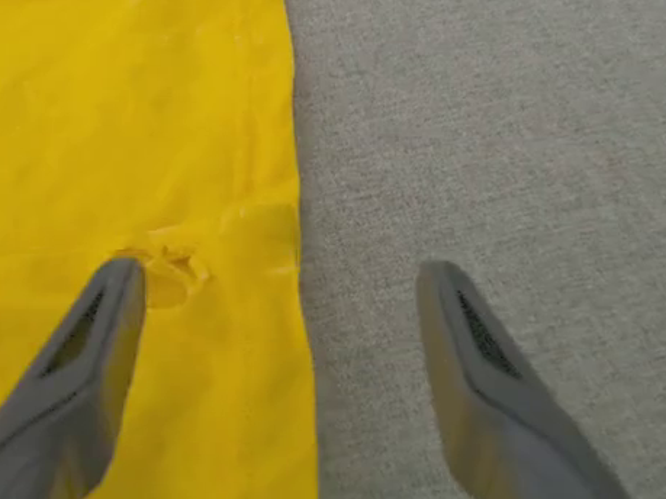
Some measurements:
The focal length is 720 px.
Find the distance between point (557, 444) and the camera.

I'd say 78 millimeters.

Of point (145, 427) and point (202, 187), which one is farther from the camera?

The more distant is point (202, 187).

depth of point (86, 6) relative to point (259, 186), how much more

Roughly 54 millimeters farther from the camera.

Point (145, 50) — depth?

Roughly 211 millimeters from the viewpoint.

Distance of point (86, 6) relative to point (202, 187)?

It comes to 99 millimeters.

